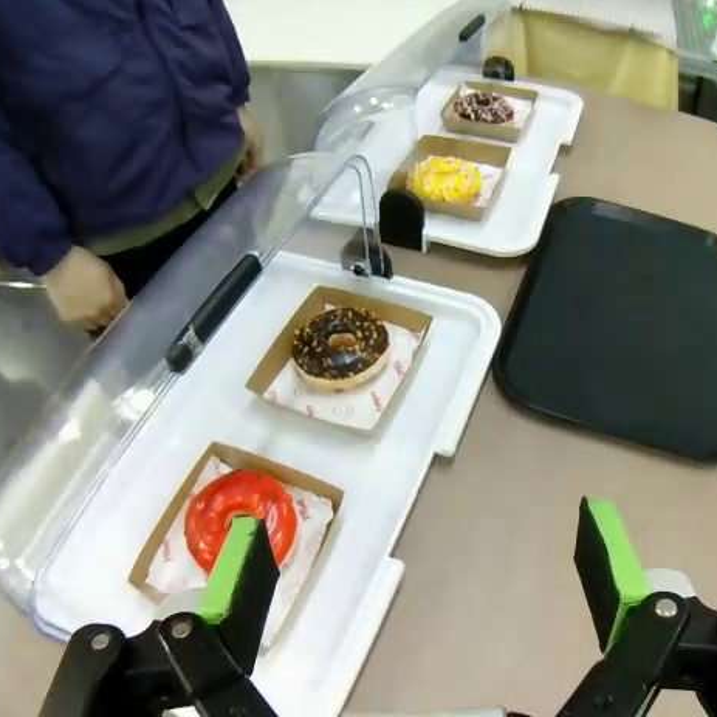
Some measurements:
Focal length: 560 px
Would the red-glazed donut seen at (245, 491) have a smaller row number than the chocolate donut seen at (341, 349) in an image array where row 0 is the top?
no
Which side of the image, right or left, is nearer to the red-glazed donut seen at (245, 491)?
left
